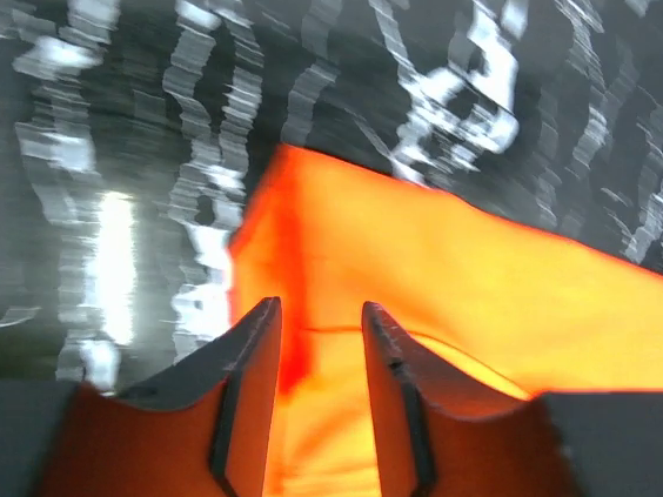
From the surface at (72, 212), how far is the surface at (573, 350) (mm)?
Around 278 mm, point to point.
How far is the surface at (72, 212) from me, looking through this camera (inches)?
Depth: 7.8 in.
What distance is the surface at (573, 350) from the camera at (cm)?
I'd say 27.1 cm.
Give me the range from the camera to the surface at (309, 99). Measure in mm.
207 mm, roughly.
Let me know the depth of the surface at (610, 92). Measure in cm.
I'd say 23.6 cm.
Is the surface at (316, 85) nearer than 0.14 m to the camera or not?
No
